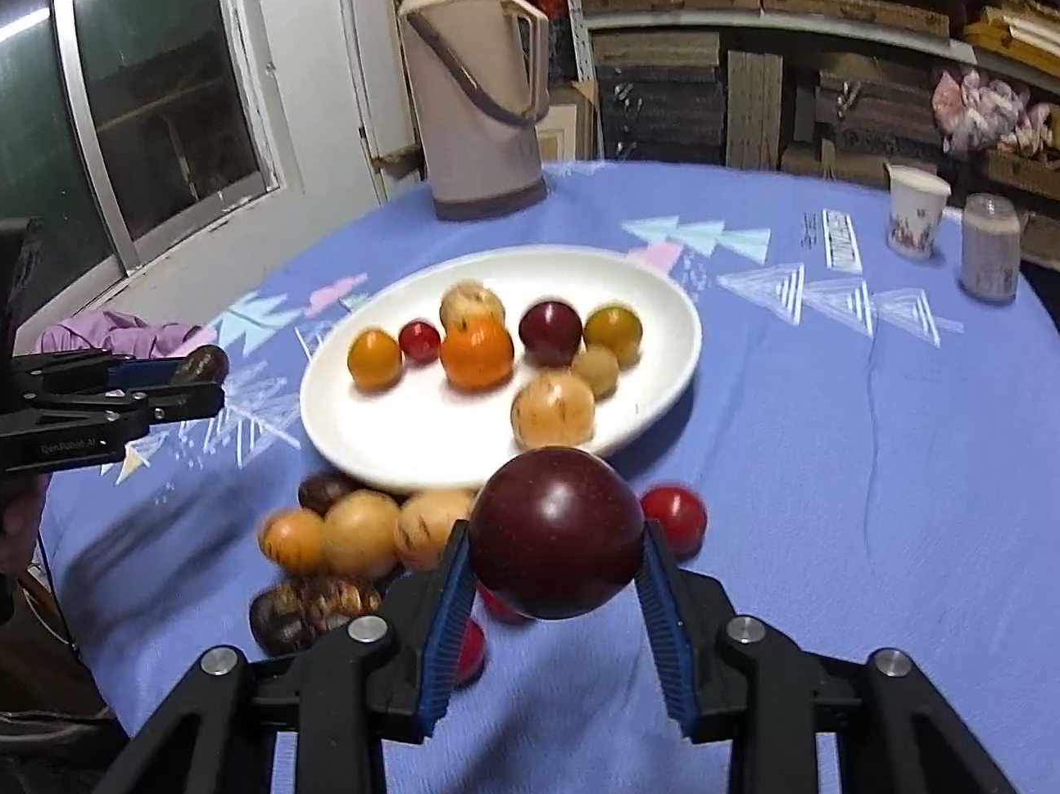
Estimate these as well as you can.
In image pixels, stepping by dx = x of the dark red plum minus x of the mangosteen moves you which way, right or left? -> right
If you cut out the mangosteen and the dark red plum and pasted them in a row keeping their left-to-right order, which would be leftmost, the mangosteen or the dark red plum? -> the mangosteen
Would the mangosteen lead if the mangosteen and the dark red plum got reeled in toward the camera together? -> no
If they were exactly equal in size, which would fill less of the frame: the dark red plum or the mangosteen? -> the mangosteen
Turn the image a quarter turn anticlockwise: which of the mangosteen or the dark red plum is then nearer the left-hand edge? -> the mangosteen
